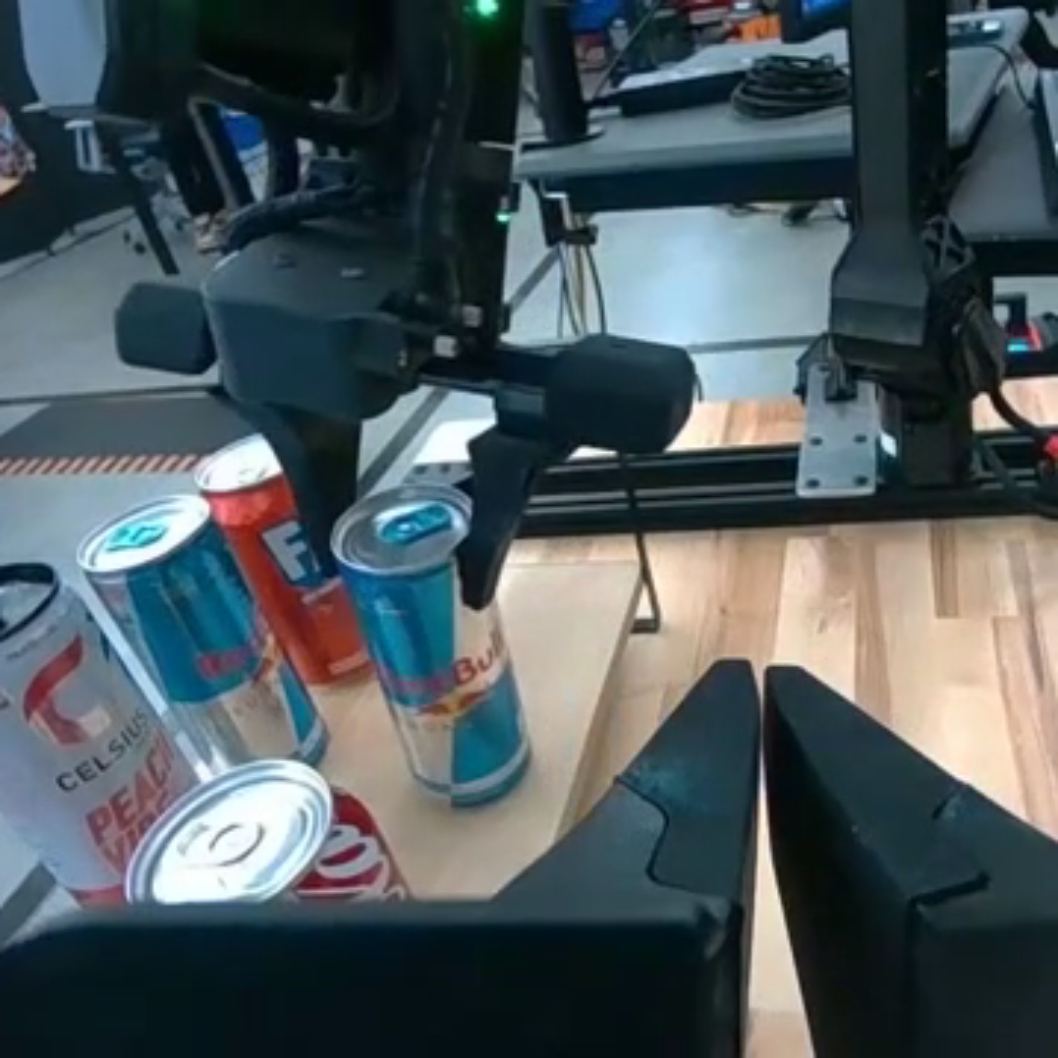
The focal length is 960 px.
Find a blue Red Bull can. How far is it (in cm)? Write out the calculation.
Pixel: (437, 640)
Opposite edges: (374, 662), (503, 629)
Span in pixels = sqrt((503 - 374)**2 + (662 - 629)**2) = 133 px
Physical span ~ 4.9 cm
Distance = focal length * physical span / span in pixels = 960 * 4.9 / 133 = 35.4 cm
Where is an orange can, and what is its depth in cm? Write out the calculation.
Pixel: (299, 590)
Opposite edges: (222, 449), (344, 678)
Span in pixels = sqrt((344 - 222)**2 + (678 - 449)**2) = 259 px
Physical span ~ 12.6 cm
Distance = focal length * physical span / span in pixels = 960 * 12.6 / 259 = 46.7 cm
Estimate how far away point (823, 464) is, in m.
0.634
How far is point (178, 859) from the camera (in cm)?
25.0
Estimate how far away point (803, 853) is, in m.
0.083
